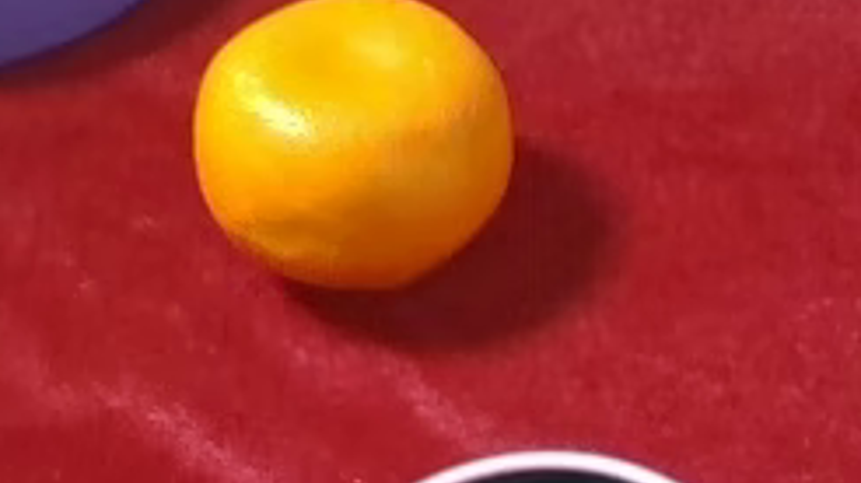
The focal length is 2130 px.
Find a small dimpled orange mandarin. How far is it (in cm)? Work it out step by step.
Pixel: (355, 127)
Opposite edges: (194, 140), (512, 140)
Size in pixels = 512 - 194 = 318 px
Real size ≈ 7.3 cm
Distance = focal length * real size / size in pixels = 2130 * 7.3 / 318 = 48.9 cm
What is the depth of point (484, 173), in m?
0.486
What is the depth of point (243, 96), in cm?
47.7
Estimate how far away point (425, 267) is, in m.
0.492
